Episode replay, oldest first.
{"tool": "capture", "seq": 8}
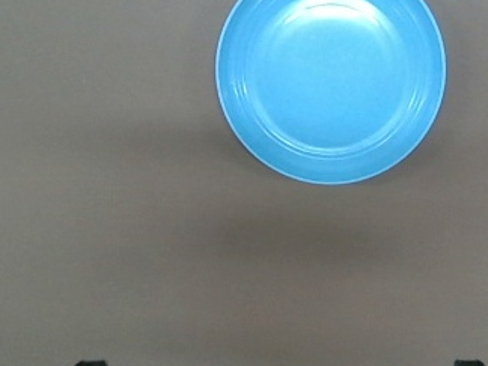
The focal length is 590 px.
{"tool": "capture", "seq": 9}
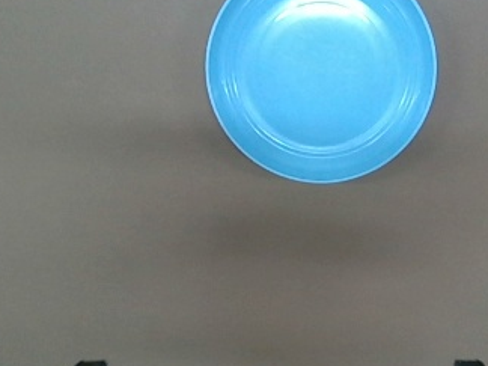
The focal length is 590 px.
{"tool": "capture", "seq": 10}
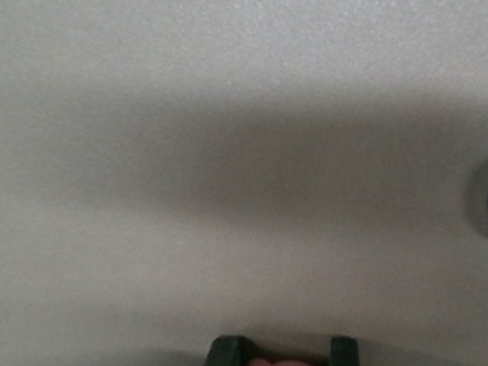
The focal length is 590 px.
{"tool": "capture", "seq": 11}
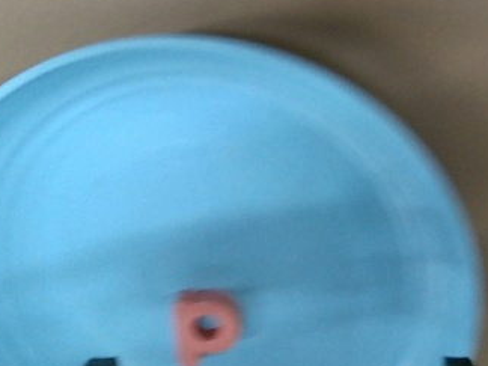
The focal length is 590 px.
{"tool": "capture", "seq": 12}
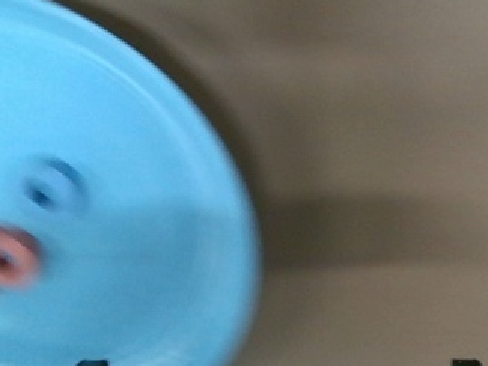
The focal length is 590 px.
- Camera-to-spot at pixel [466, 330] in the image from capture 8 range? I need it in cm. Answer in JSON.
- {"estimate_cm": 56.5}
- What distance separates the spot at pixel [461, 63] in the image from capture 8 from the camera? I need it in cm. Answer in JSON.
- {"estimate_cm": 49.9}
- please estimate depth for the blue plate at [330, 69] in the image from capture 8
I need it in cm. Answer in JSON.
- {"estimate_cm": 50.9}
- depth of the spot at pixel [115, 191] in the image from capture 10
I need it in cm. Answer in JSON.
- {"estimate_cm": 15.5}
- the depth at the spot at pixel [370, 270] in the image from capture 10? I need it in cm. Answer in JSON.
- {"estimate_cm": 15.0}
